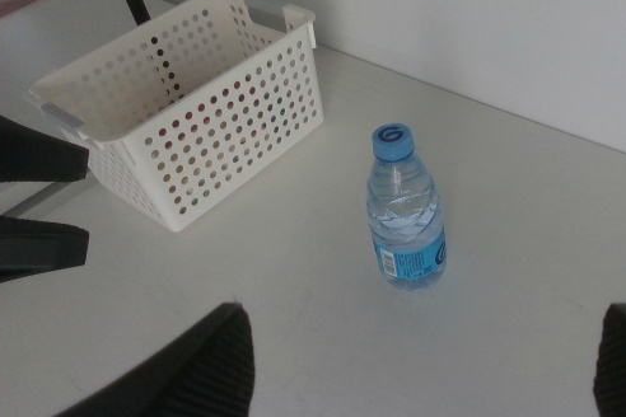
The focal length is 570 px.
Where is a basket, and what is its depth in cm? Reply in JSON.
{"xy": [187, 104], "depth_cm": 54.8}
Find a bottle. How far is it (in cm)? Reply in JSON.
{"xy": [406, 209], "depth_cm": 45.5}
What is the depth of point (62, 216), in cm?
66.3
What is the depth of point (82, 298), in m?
0.565
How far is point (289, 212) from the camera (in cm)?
62.4
